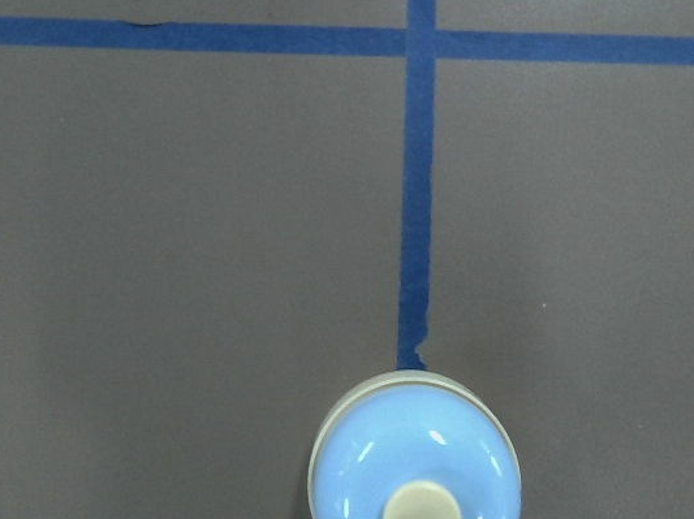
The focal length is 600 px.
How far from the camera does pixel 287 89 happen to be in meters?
0.20

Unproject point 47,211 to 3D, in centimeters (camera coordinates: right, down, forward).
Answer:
(-10.0, -1.6, 20.3)

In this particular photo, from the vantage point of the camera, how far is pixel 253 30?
201 millimetres

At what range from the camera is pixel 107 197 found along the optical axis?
202 mm

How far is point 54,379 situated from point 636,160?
205 mm

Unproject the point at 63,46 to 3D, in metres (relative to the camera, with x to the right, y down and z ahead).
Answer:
(-0.097, -0.073, 0.204)

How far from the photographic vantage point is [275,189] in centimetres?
20.0

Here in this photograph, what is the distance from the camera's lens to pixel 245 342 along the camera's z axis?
0.20 meters

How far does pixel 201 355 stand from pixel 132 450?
38 mm

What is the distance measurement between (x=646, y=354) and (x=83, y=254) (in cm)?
18.7

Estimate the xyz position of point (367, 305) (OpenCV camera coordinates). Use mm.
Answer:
(7, 15, 197)

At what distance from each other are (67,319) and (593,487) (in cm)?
17.9

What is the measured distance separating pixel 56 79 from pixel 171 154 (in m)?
0.05

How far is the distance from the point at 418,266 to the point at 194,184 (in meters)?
0.08

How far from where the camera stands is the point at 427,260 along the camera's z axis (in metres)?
0.20

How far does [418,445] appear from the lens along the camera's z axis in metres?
0.16

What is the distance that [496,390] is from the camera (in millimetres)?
195

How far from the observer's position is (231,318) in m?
0.20
